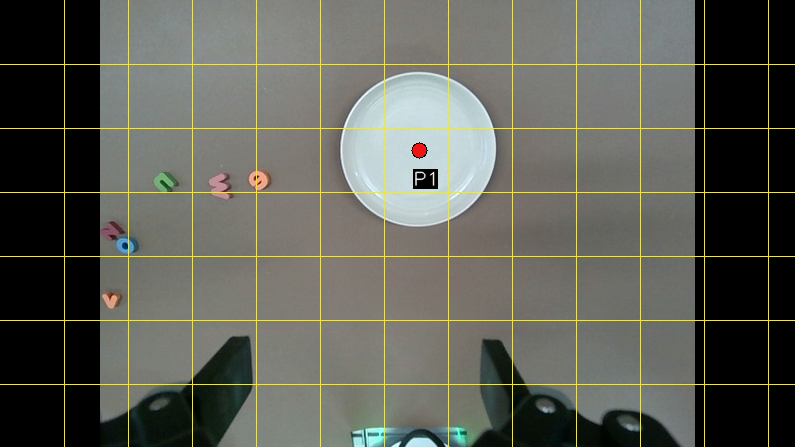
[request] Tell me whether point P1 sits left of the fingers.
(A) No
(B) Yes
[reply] A
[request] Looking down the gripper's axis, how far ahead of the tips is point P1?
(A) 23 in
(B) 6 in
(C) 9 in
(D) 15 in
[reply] D
